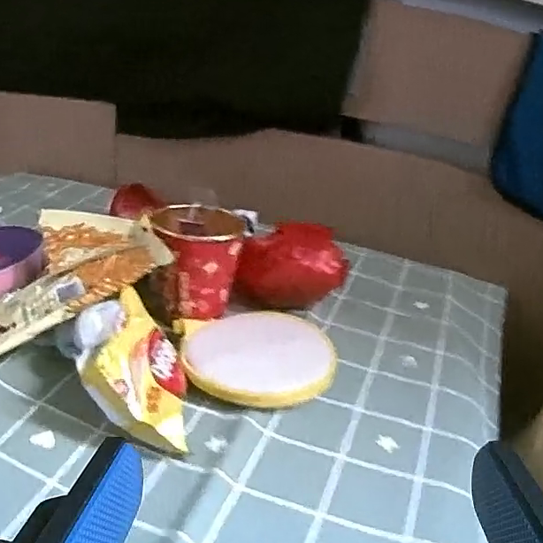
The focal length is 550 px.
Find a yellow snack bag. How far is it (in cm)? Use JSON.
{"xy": [133, 373], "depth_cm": 30.1}
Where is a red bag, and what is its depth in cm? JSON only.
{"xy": [291, 265], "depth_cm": 42.1}
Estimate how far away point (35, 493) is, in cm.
25.2
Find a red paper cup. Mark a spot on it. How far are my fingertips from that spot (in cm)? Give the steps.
Where the fingertips would meet: pixel (303, 439), depth ≈ 13.1 cm
Red paper cup: pixel (197, 281), depth ≈ 38.6 cm
Forward = object depth − fingertip depth = 38.6 − 13.1 = 25.5 cm
Right of the fingertips ≈ -7.6 cm
Down from the fingertips ≈ -4.6 cm
Total distance = √(forward² + right² + down²) = √(25.5² + (-7.6)² + (-4.6)²) = 27.0 cm
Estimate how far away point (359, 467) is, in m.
0.317
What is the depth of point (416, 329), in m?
0.468
